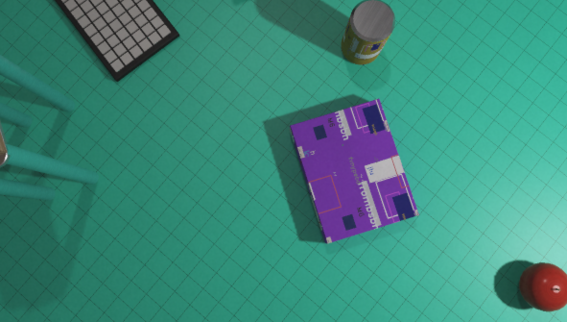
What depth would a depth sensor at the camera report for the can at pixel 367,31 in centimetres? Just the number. 79.8
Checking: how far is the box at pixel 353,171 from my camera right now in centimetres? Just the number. 85.8
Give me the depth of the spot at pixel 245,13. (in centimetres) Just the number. 92.6
